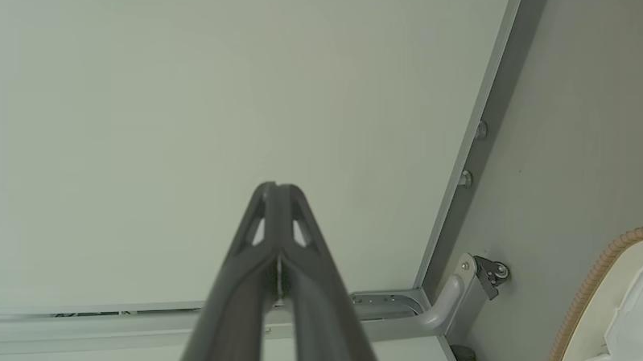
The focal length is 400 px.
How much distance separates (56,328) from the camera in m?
0.728

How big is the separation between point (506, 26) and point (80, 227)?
0.800m

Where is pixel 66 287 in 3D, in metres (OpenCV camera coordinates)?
(-0.526, 0.224, 0.757)

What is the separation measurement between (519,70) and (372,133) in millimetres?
271

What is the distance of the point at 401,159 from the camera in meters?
0.745

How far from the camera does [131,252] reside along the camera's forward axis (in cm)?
73.8

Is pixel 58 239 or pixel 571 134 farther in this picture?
pixel 58 239

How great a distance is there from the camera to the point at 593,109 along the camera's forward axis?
1.890ft

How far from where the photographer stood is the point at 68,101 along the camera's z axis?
0.550 meters

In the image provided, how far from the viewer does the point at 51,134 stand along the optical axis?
1.876 feet

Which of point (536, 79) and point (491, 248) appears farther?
point (491, 248)

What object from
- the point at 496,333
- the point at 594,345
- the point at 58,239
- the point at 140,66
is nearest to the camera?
the point at 594,345

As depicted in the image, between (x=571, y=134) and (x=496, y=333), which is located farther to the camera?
(x=496, y=333)

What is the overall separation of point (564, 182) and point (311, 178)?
1.272 ft

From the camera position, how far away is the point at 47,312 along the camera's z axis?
0.786 meters

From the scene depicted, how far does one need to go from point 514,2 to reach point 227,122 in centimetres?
47.3

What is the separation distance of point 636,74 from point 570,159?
0.145m

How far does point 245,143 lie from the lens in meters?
0.663

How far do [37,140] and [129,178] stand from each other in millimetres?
157

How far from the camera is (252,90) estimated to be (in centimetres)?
61.3

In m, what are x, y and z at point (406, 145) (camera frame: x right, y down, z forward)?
(0.150, -0.062, 0.730)

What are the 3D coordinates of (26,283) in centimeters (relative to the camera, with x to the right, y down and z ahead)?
(-59.9, 21.3, 73.0)

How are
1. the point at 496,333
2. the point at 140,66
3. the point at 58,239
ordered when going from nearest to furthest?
the point at 140,66
the point at 58,239
the point at 496,333
